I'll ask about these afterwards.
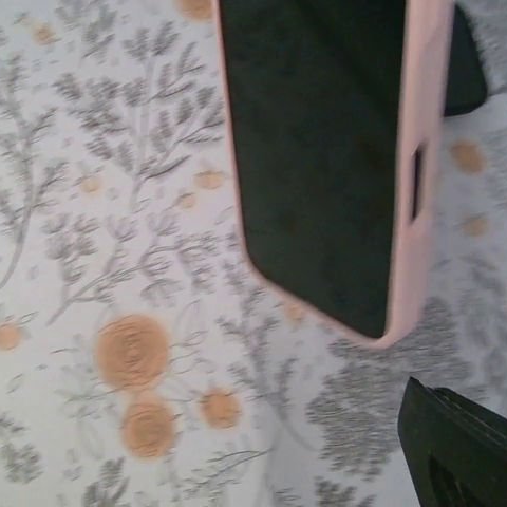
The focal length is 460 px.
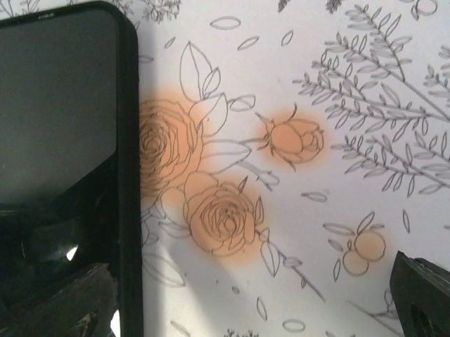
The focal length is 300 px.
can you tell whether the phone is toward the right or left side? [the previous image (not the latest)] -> Right
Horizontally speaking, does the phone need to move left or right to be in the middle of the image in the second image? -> Right
